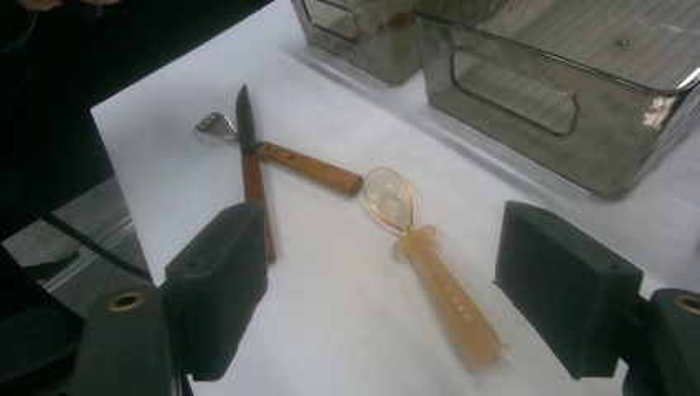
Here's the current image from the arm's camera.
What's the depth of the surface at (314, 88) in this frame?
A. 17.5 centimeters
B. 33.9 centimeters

B. 33.9 centimeters

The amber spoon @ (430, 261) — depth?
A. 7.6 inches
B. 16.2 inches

A. 7.6 inches

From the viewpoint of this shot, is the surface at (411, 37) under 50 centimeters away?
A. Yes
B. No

A. Yes

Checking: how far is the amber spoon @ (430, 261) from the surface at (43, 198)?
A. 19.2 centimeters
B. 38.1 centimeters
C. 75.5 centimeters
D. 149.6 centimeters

D. 149.6 centimeters

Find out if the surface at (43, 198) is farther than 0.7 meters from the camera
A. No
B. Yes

B. Yes

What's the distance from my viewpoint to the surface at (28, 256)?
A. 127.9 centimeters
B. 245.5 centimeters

A. 127.9 centimeters

